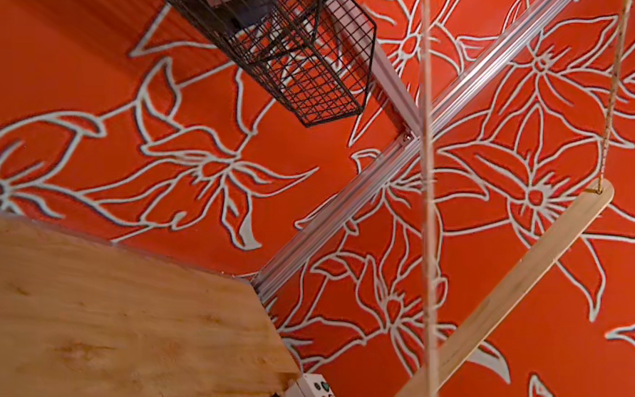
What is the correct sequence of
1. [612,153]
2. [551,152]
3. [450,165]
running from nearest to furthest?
1. [612,153]
2. [551,152]
3. [450,165]

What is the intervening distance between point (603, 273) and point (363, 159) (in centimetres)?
44.1

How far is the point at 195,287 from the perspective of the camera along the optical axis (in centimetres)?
72.8

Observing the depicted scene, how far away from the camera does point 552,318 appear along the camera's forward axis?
2.266ft

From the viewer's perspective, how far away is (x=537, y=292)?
0.713 meters

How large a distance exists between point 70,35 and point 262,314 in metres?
0.475

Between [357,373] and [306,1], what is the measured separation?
1.839 ft

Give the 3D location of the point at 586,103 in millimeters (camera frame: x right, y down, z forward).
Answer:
(468, -155, 749)

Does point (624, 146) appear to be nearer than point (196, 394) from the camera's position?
No

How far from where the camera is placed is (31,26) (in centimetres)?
48.3

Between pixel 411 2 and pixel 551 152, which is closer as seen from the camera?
pixel 411 2

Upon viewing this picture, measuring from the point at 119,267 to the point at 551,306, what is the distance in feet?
1.941

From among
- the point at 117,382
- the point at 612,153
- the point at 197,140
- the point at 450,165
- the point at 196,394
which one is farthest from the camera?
the point at 450,165

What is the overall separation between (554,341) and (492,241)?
0.580ft

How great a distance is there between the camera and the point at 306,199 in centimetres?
86.0

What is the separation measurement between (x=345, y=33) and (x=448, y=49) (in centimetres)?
24.9

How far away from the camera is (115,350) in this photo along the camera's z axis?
0.529m

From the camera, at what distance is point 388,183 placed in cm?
89.7

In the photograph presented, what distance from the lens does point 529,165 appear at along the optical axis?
77.1 cm

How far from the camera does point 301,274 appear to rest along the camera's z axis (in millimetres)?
933

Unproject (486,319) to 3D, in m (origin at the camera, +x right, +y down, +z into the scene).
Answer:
(0.178, 0.119, 0.483)

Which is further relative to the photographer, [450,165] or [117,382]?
[450,165]

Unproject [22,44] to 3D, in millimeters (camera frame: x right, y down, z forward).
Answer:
(-250, -130, 491)
